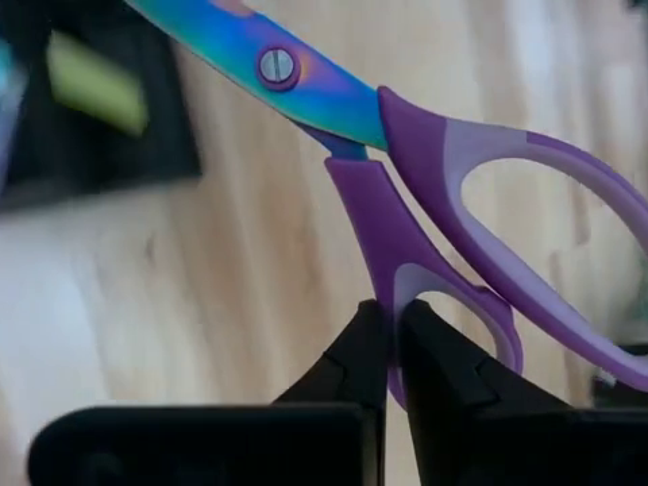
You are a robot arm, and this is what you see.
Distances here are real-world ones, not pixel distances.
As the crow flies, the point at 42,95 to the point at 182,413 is 205mm.
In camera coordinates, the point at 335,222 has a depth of 274mm.
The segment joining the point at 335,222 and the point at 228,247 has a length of 66mm.
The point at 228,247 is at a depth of 256mm.
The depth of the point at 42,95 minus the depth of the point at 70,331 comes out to -40mm.
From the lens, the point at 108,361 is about 239mm away.
